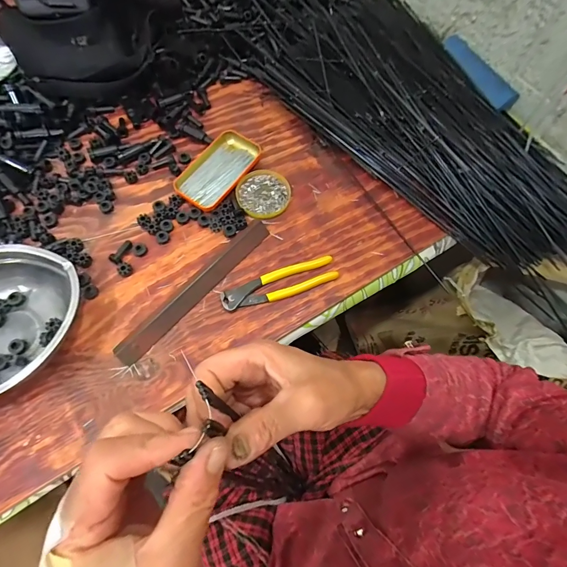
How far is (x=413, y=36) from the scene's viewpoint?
616mm

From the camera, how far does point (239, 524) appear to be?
48.0 cm

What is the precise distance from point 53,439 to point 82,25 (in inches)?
24.41

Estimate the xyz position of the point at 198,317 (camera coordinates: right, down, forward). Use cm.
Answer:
(-11.5, 4.6, 47.5)

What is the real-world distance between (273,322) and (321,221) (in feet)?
0.584

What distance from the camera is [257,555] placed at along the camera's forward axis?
1.514 ft

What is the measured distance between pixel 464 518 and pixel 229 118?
2.058 ft

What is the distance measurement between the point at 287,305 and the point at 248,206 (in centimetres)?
17.0

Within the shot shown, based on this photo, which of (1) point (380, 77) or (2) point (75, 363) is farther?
(1) point (380, 77)

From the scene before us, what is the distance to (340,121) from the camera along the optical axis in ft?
1.918

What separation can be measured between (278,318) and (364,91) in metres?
0.408

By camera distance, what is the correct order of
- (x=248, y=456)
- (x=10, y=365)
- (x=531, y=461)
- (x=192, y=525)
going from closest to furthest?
(x=192, y=525) → (x=248, y=456) → (x=531, y=461) → (x=10, y=365)

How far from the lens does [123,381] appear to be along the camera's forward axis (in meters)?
0.442

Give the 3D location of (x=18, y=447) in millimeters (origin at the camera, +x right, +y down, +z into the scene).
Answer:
(-314, 194, 413)

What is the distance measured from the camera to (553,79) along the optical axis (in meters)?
0.548

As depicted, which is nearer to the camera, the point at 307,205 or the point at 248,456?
the point at 248,456

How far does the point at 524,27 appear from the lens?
1.834ft

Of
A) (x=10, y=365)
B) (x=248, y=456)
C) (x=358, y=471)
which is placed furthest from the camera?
(x=358, y=471)

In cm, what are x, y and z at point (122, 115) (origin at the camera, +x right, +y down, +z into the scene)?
(-28.1, -29.3, 60.7)

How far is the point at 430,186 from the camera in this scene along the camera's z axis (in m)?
0.556

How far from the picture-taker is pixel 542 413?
0.953 ft

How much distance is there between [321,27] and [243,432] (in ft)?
2.226

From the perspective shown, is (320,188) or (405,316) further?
(405,316)
